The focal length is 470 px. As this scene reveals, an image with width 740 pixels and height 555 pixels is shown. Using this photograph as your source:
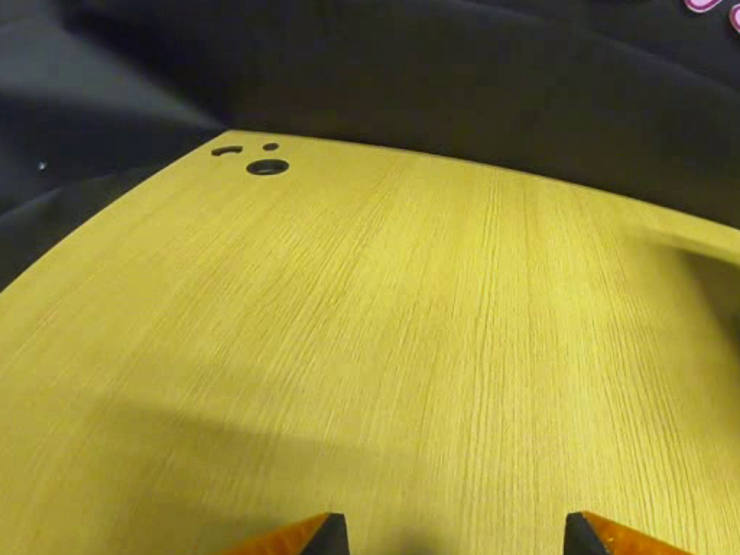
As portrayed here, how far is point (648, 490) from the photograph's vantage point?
218mm

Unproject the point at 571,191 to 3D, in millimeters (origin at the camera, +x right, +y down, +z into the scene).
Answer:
(267, -138, 575)

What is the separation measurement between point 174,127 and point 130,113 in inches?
3.06

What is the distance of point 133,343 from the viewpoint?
1.027 ft

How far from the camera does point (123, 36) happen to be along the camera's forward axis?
528mm

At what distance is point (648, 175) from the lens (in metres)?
0.53

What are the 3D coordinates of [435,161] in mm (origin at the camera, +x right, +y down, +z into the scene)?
(86, -183, 616)

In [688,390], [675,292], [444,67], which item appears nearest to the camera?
[688,390]

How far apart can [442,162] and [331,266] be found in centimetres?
30.0

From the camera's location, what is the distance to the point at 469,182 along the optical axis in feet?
1.85

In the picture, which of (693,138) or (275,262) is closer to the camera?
(275,262)

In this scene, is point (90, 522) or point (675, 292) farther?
point (675, 292)

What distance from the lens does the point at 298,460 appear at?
242mm

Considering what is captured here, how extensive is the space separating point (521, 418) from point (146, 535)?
243 millimetres

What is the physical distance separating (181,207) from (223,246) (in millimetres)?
112

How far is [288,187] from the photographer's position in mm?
531

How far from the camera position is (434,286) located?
1.265ft

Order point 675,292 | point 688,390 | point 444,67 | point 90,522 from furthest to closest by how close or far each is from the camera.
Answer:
point 444,67 > point 675,292 > point 688,390 > point 90,522

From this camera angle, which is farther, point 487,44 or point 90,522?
point 487,44

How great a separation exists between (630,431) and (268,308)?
0.28m

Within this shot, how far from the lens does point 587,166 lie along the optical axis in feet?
1.82

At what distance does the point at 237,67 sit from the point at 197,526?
23.72 inches

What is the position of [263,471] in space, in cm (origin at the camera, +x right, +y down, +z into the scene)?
(-6.4, 12.0, 23.4)
